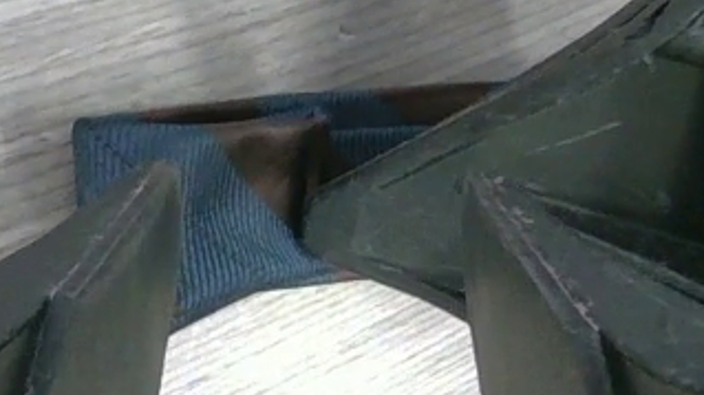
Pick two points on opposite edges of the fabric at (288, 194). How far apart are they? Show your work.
Real size: about 4.1 cm
Endpoints: (277, 95), (300, 286)
Size in pixels = sqrt((300 - 277)^2 + (286 - 95)^2) = 192 px
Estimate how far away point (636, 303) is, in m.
0.091
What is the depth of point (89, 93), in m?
0.187
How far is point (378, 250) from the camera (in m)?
0.180
